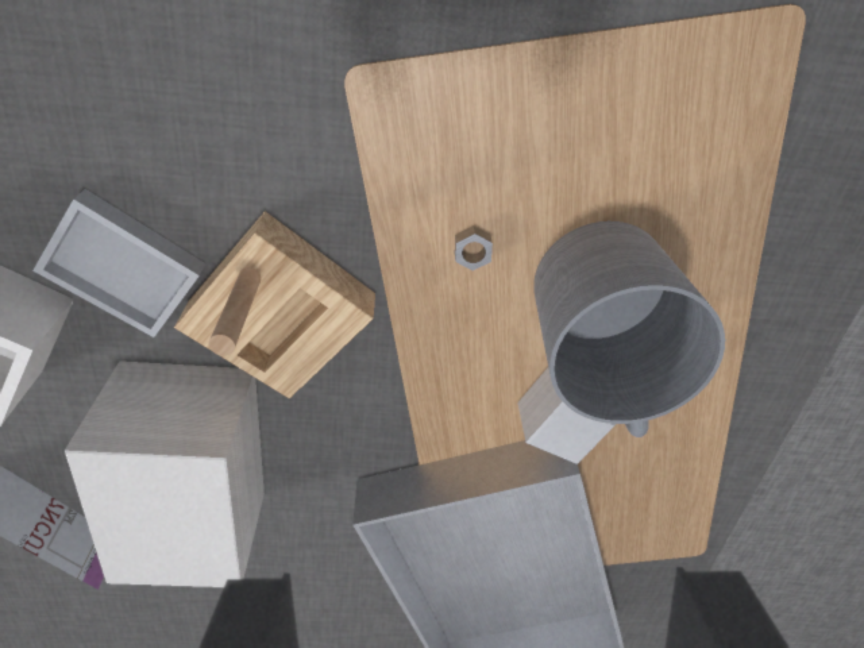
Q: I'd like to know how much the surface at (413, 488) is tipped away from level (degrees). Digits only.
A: 90
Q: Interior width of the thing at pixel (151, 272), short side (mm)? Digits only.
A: 45
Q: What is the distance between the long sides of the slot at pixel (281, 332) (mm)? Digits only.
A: 19
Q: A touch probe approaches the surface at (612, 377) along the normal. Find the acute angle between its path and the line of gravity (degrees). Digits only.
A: 87
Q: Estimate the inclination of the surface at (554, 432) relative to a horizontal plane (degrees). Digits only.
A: 0
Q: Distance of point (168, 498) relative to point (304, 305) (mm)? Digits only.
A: 129
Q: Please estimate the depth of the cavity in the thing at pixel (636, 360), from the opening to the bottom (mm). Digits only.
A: 67
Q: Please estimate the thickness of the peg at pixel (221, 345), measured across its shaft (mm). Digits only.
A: 11
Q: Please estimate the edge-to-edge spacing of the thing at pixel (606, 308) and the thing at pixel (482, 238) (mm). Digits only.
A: 29
